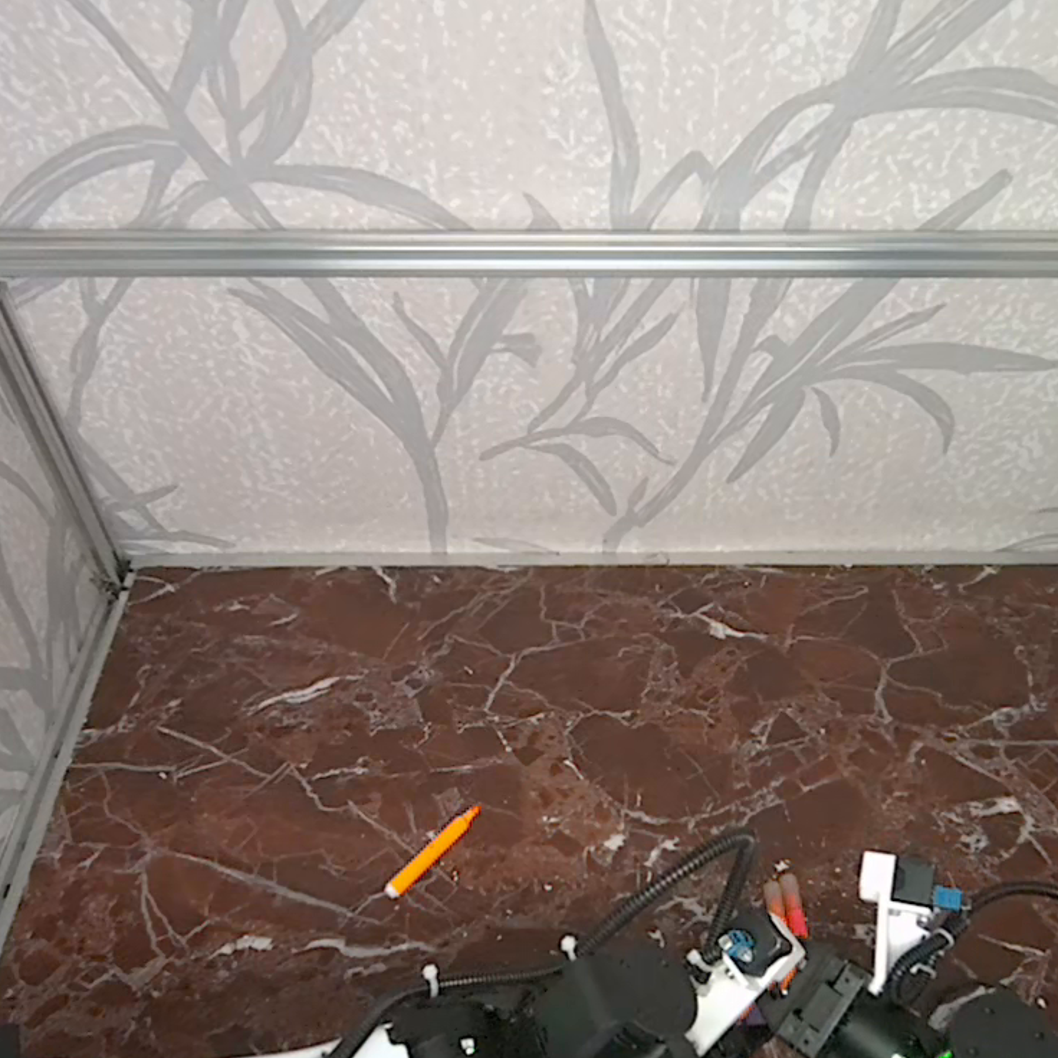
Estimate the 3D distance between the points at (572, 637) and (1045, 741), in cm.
50.3
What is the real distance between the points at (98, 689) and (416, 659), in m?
0.34
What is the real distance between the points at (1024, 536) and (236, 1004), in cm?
101.2
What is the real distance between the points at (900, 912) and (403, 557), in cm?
76.7
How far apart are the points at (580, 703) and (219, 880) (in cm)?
39.3
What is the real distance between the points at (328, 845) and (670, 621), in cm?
44.6
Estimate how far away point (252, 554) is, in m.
1.27
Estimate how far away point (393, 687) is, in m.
1.12
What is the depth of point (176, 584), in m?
1.22
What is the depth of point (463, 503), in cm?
122.5
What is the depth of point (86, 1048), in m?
0.88
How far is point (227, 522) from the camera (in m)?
1.24
